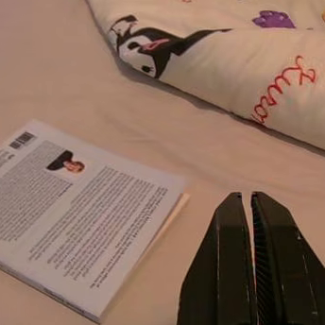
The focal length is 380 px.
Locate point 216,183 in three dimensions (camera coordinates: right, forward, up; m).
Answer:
(0.062, 0.430, -0.024)

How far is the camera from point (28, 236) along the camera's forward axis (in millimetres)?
348

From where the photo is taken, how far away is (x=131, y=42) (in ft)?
1.945

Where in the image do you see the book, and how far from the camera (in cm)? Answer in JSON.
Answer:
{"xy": [56, 210], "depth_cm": 36.7}

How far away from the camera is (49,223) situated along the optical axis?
14.05 inches

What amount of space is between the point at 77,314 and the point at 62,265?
4.2 centimetres

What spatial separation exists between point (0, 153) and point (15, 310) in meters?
0.173

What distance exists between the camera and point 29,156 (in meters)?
0.417

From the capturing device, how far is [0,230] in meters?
0.354

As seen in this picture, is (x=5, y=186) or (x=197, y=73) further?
(x=197, y=73)

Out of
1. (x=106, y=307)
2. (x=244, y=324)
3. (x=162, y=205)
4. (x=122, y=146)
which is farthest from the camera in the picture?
(x=122, y=146)

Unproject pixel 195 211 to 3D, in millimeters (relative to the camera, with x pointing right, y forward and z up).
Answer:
(35, 395, -51)

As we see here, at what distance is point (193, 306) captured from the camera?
0.070 m

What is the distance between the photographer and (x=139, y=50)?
22.44 inches

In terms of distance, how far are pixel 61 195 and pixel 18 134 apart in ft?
0.346

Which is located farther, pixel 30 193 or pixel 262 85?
pixel 262 85

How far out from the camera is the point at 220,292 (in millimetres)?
70

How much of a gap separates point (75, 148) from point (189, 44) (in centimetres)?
21.9
